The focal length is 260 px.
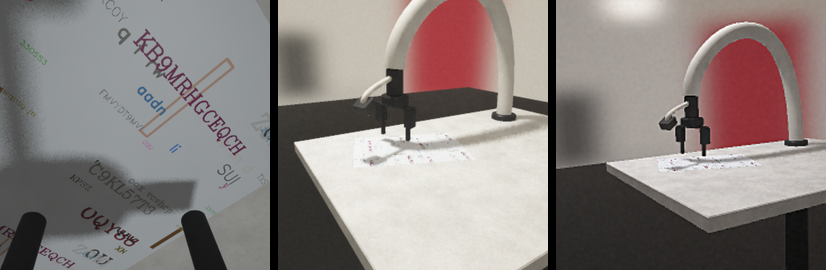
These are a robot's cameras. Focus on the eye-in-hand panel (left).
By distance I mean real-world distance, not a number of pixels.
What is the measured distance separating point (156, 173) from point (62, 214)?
0.213 ft

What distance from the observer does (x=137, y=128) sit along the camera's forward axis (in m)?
0.137

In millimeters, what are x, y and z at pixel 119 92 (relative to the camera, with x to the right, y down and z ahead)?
(-7, -20, 125)

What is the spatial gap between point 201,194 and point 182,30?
0.099 m

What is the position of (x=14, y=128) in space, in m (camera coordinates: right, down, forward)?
(-0.060, -0.003, 0.129)

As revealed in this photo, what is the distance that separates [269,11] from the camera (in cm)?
11.4

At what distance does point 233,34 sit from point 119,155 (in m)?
0.080

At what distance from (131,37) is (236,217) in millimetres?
137

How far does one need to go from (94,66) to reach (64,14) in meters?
0.024

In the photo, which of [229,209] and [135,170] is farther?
[229,209]

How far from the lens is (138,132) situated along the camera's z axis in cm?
13.8

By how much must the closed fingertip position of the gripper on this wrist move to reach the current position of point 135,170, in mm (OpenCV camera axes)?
(12, -25, 7)

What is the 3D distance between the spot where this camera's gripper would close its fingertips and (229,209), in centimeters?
8.0

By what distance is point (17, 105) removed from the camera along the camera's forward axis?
123 mm

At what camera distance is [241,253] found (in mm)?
202

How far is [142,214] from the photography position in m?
0.170

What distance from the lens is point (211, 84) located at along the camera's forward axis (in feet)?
0.421

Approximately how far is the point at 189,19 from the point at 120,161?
0.078 metres

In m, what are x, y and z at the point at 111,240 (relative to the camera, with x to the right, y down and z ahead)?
(-0.016, 0.072, 0.180)

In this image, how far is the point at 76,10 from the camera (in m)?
0.105

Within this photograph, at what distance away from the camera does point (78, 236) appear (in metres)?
0.175
